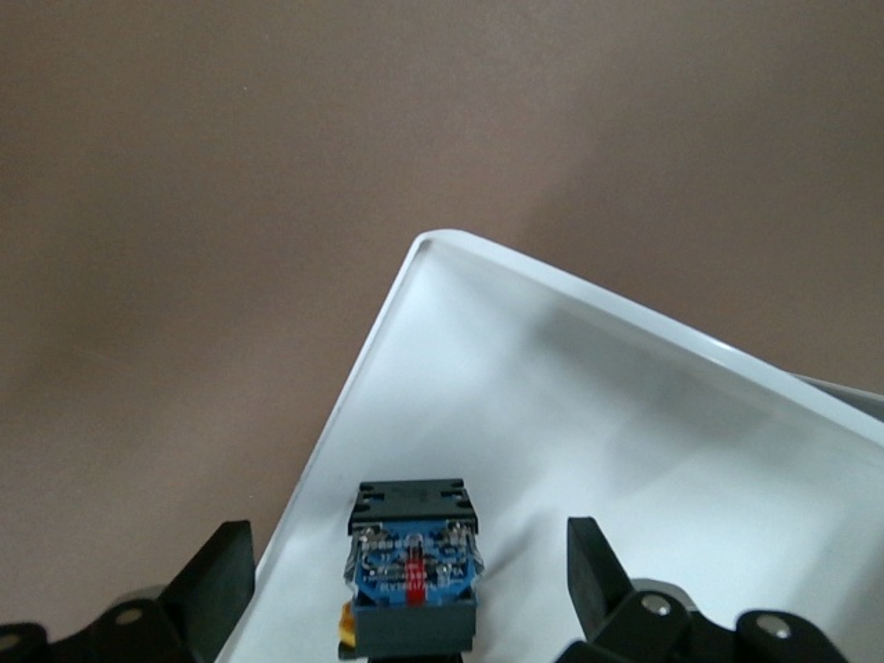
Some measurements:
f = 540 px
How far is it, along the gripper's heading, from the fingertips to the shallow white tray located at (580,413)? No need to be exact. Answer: 4 centimetres
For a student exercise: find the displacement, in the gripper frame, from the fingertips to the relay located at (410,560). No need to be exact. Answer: 0 centimetres to the right, then 0 centimetres down, then 1 centimetre back
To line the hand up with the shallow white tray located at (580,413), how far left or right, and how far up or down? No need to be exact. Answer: 6 centimetres to the right, then 2 centimetres up
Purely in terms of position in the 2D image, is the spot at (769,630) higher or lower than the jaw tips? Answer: lower
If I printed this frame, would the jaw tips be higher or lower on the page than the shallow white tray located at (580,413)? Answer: lower
